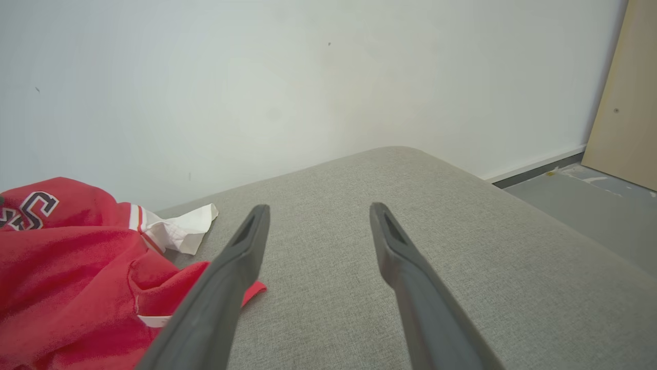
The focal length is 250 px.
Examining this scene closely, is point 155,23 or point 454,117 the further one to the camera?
point 454,117

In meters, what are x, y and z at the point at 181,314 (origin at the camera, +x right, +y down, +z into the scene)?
(-0.037, 0.027, 0.062)

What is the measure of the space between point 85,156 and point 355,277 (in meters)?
0.62

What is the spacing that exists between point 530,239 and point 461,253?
0.07 metres

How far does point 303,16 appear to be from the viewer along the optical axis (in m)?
0.50

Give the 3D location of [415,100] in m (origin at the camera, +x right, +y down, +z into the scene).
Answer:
(0.215, -0.261, 0.627)

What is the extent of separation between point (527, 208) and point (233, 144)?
54.3cm

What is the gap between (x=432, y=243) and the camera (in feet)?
0.83

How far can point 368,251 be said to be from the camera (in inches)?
10.10

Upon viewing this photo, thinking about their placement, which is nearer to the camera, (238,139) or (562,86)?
(238,139)

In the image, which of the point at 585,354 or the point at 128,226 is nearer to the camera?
the point at 585,354

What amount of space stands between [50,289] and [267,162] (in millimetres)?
448

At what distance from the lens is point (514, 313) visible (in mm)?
183

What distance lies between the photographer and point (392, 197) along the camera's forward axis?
0.34 meters

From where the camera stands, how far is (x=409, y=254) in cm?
8.3

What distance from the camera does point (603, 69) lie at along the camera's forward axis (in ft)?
2.38

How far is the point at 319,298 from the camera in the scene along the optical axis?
218 millimetres
